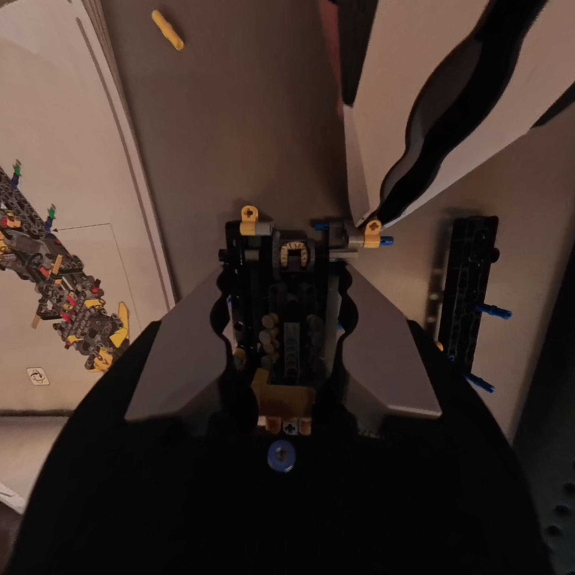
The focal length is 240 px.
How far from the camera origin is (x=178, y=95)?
132 millimetres

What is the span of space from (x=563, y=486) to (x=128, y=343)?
0.321 meters

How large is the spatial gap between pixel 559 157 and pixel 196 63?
197mm

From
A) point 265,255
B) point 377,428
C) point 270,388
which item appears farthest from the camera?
point 265,255

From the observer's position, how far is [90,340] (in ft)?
0.598

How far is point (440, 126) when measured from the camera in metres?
0.092

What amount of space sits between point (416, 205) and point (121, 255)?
0.583 feet

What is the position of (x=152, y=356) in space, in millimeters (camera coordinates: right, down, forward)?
(-42, 22, 76)

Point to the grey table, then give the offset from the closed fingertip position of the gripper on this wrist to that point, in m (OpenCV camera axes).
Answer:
[233,124], offset (-0.030, -0.076, -0.018)

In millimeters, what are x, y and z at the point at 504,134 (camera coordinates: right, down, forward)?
(73, -51, 81)

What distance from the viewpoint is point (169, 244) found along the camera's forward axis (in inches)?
6.26

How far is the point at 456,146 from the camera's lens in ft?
0.276

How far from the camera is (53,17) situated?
12.1 centimetres

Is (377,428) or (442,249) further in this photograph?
(442,249)

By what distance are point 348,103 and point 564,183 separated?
141mm

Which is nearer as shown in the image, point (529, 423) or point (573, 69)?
point (573, 69)

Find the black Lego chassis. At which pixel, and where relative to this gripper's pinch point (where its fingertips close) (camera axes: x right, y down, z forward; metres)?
[280, 311], offset (-0.004, 0.028, -0.020)

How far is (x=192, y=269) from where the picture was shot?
0.162 metres

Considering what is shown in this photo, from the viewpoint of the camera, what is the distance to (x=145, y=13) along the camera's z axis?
0.402 feet
